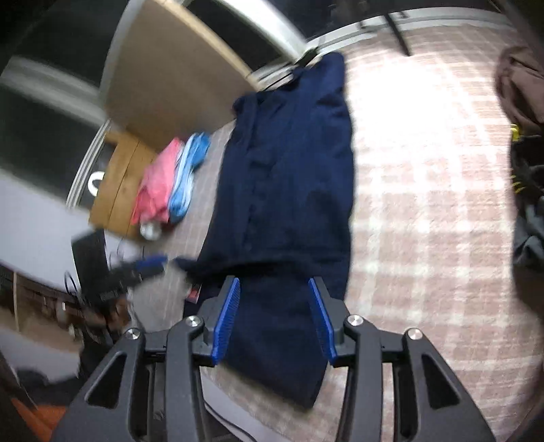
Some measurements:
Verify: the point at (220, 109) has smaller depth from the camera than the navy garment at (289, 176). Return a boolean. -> False
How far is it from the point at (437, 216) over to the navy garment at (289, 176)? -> Roughly 17.9 centimeters.
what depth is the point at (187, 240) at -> Roughly 42.6 centimeters.
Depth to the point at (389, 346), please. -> Roughly 6.2 centimeters.
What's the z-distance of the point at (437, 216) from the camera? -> Roughly 14.0 centimeters.
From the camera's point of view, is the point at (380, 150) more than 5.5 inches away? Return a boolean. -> True
